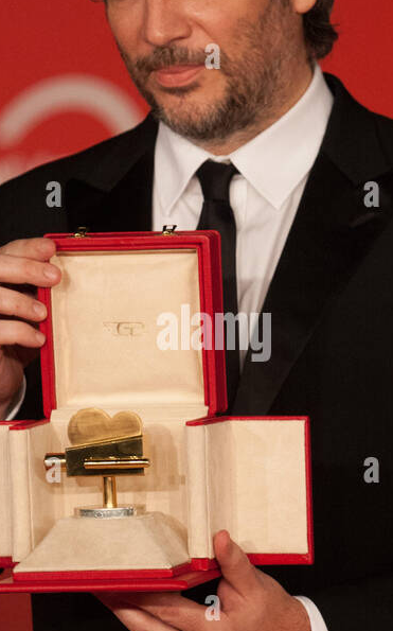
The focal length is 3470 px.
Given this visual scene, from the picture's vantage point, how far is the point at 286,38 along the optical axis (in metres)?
4.17

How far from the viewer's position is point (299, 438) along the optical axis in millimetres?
3525

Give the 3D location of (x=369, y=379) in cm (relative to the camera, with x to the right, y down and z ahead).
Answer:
(19, 7, 388)

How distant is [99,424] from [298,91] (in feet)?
2.40

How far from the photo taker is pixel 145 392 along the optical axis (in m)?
3.73

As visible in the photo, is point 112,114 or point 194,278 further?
point 112,114

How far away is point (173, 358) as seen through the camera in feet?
12.1

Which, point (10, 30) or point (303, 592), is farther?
point (10, 30)

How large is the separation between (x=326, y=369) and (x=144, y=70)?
0.41 meters

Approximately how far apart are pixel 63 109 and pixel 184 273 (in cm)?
332

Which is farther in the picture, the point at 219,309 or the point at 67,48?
the point at 67,48

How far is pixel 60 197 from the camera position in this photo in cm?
425

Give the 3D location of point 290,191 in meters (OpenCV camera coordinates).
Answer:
(0.11, -0.15, 4.10)

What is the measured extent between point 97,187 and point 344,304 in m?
0.43

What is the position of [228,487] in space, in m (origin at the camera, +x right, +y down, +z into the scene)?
(0.03, 0.18, 3.60)

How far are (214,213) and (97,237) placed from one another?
0.42m

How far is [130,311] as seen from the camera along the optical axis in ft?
12.1

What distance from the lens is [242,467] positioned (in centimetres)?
358

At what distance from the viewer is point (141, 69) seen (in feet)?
13.1

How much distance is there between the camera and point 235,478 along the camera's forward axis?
3581 mm

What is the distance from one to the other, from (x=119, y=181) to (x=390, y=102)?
2.73 meters
